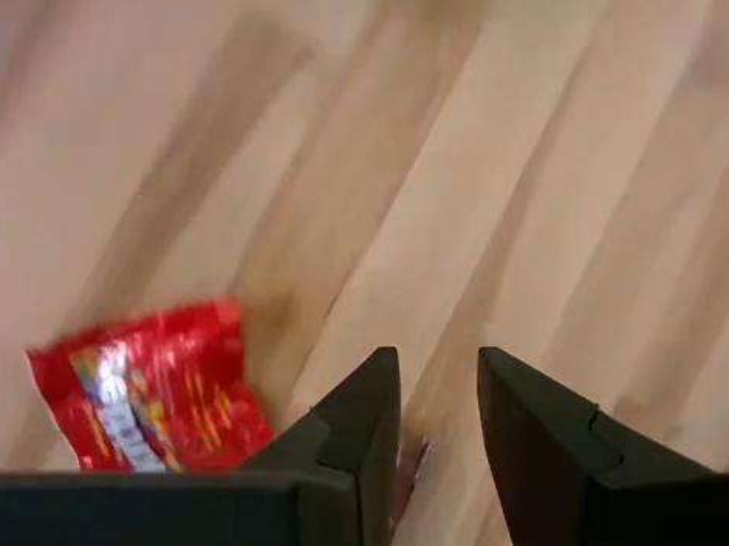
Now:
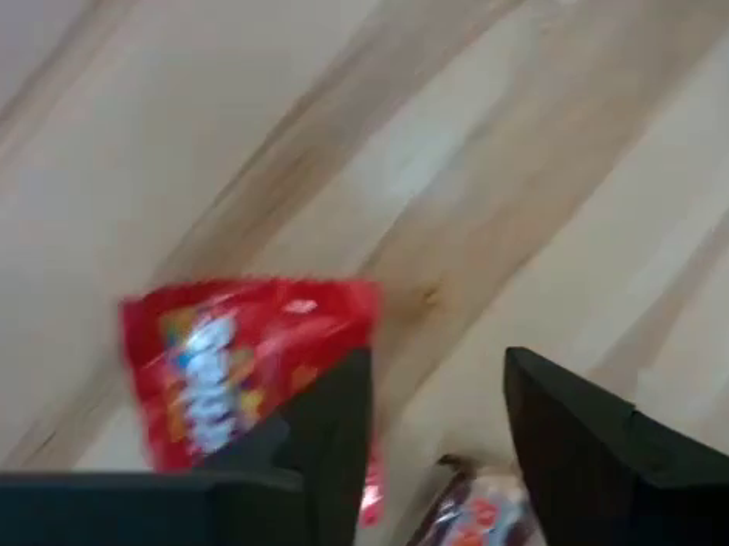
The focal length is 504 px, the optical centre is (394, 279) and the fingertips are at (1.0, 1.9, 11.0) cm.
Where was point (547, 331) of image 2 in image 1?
[395, 311]
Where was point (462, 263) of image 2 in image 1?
[308, 269]
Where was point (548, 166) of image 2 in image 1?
[360, 176]
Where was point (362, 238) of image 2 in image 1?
[226, 262]
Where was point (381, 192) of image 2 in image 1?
[233, 221]
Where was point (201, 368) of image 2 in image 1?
[109, 390]
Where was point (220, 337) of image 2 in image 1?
[119, 362]
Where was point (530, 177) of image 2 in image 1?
[347, 188]
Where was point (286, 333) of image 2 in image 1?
[169, 350]
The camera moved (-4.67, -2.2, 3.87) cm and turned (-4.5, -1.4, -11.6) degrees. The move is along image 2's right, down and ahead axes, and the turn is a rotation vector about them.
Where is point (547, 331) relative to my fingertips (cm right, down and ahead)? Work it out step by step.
Match in image 1: (395, 311)
Lens distortion: small
With the camera's turn undone = (395, 311) rotated by (4.5, 1.4, 11.6) degrees = (405, 272)
Shift in x = 405 - 547 = -142 px
Pixels from centre = 405 - 394 = 11 px
Depth = (focal length · move right - pixels from centre · move ahead) / shift = (504 · (-4.67) - 11 · 3.87) / (-142) = (-2353.68 - 42.57) / (-142) = -2396.25 / (-142) = 16.9 cm
Right of the camera = (x - centre x) · depth / focal length = (547 - 394) · 16.9 / 504 = 5.1 cm
Down from the camera = (y - centre y) · depth / focal length = (331 - 279) · 16.9 / 504 = 1.7 cm
Offset = (right, down, depth) - fingertips = (5.1, 1.7, 16.9) - (1.0, 1.9, 11.0) = (4.1, -0.2, 5.9) cm
Between the fingers? no
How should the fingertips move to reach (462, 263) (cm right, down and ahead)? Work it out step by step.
Match in image 1: (308, 269)
Lens distortion: small
With the camera's turn undone = (308, 269) rotated by (4.5, 1.4, 11.6) degrees = (328, 214)
Shift in x = 328 - 462 = -134 px
Pixels from centre = 328 - 394 = -66 px
Depth = (focal length · move right - pixels from centre · move ahead) / shift = (504 · (-4.67) - (-66) · 3.87) / (-134) = (-2353.68 - (-255.42)) / (-134) = -2098.26 / (-134) = 15.7 cm
Right of the camera = (x - centre x) · depth / focal length = (462 - 394) · 15.7 / 504 = 2.1 cm
Down from the camera = (y - centre y) · depth / focal length = (263 - 279) · 15.7 / 504 = -0.5 cm
Offset = (right, down, depth) - fingertips = (2.1, -0.5, 15.7) - (1.0, 1.9, 11.0) = (1.1, -2.4, 4.7) cm
Between the fingers? no
